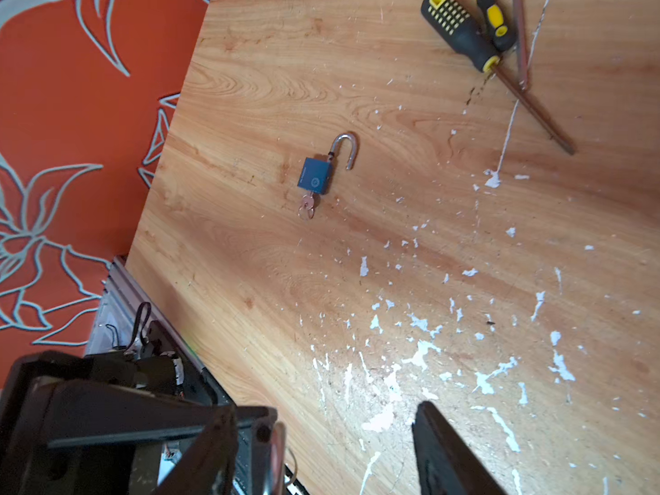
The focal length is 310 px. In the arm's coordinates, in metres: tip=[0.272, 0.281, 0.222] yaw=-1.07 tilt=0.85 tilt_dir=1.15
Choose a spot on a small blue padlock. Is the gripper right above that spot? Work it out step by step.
Small blue padlock: at (314, 179)
Spot straight below the gripper: (461, 343)
Offset right in the picture: about -0.143 m
Offset up in the picture: about 0.164 m
Picture right, in the arm's axes = (cos(yaw), sin(yaw)) = (cos(-1.07), sin(-1.07)) = (0.480, -0.877)
Picture up, in the arm's axes = (-sin(yaw), cos(yaw)) = (0.877, 0.480)
Move = offset right * picture right + offset up * picture up = -0.143 * (0.480, -0.877) + 0.164 * (0.877, 0.480) = (0.075, 0.204) m
Goal = tip + move = (0.272, 0.281) + (0.075, 0.204) = (0.347, 0.485) m
Distance to move = sqrt(0.075^2 + 0.204^2) = 0.217 m
Lined up (within 0.02 m)? 0.217 >= 0.02, so no
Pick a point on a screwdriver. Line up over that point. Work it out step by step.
Screwdriver: at (444, 12)
Spot straight below the gripper: (461, 343)
Offset right in the picture: about 0.013 m, after correcting for the viewing angle (in raw pixels, the point is left of the landing spot)
Offset up in the picture: about 0.274 m
Picture right, in the arm's axes = (cos(yaw), sin(yaw)) = (cos(-1.07), sin(-1.07)) = (0.480, -0.877)
Picture up, in the arm's axes = (-sin(yaw), cos(yaw)) = (0.877, 0.480)
Move = offset right * picture right + offset up * picture up = 0.013 * (0.480, -0.877) + 0.274 * (0.877, 0.480) = (0.247, 0.120) m
Goal = tip + move = (0.272, 0.281) + (0.247, 0.120) = (0.519, 0.401) m
Distance to move = sqrt(0.247^2 + 0.120^2) = 0.275 m
Lined up before the move (within 0.02 m)? 0.275 >= 0.02, so no
